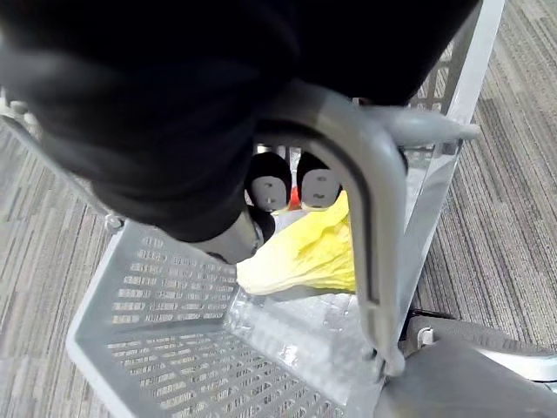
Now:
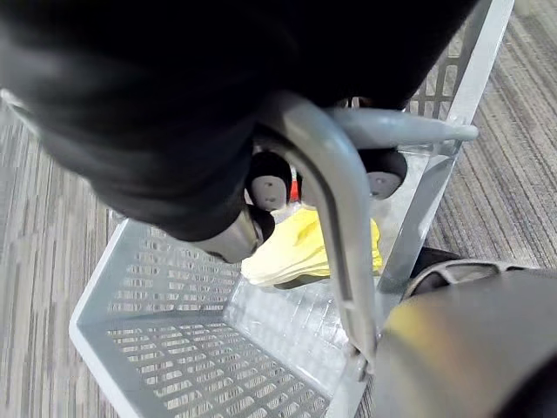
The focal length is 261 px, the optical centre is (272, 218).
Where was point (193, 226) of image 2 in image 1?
on the gripper
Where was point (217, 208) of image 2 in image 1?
on the gripper
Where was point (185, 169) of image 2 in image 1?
on the gripper
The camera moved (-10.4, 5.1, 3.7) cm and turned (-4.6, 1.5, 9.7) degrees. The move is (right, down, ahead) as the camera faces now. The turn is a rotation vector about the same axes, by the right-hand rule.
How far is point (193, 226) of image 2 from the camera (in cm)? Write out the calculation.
Match in image 1: it moves with the camera, so can't triangulate
Estimated depth ≈ 7.4 cm
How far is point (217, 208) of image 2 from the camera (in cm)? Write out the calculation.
Match in image 1: it moves with the camera, so can't triangulate
Estimated depth ≈ 7.2 cm
